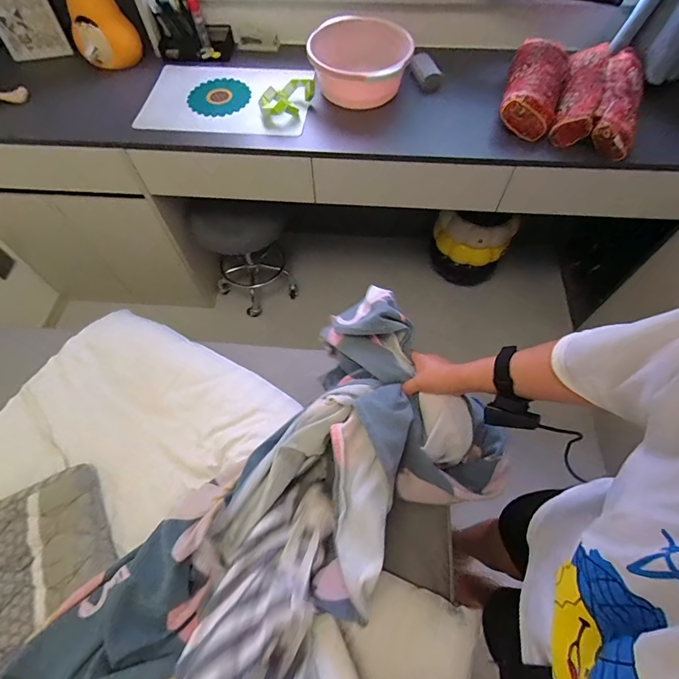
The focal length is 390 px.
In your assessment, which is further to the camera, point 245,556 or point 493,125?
point 493,125

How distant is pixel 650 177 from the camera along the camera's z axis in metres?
0.938

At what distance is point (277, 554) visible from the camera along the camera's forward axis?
0.623 meters

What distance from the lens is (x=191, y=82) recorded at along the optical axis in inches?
43.01

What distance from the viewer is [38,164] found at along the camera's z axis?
107.2 centimetres

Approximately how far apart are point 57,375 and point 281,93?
89.4 cm

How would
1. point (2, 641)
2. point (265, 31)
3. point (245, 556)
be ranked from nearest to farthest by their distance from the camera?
1. point (245, 556)
2. point (2, 641)
3. point (265, 31)

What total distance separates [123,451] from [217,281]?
0.832m

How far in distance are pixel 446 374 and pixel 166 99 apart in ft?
3.435

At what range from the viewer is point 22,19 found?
1.105 metres

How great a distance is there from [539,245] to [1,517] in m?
1.721

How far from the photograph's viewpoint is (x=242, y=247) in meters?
1.352

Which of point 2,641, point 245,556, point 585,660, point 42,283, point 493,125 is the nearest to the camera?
point 585,660

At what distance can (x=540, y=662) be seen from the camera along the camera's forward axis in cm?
46.9

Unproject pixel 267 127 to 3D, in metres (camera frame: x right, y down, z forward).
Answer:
(-0.183, -0.539, 0.989)

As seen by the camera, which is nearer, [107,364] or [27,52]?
[107,364]

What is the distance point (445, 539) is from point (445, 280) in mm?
1154

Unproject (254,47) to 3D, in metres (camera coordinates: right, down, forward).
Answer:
(-0.251, -0.866, 1.157)

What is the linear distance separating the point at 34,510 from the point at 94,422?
0.194m

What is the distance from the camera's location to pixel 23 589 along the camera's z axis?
0.723 meters

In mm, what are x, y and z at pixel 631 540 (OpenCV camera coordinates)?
(211, 146, 283)

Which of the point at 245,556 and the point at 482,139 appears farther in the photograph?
the point at 482,139

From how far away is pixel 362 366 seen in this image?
2.290 ft
